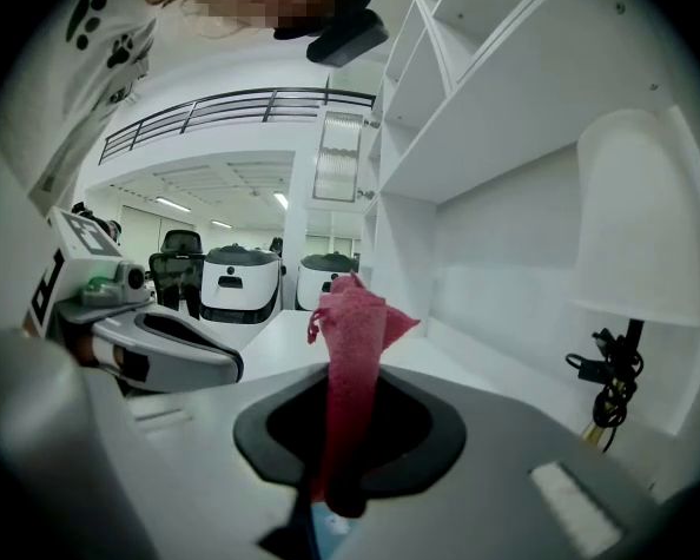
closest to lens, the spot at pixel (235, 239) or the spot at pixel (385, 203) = spot at pixel (385, 203)
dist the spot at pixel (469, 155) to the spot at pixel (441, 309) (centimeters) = 47.7
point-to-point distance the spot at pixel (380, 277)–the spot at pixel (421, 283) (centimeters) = 15.5
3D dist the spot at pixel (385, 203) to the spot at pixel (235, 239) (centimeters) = 428.7
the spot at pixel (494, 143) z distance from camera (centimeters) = 22.2
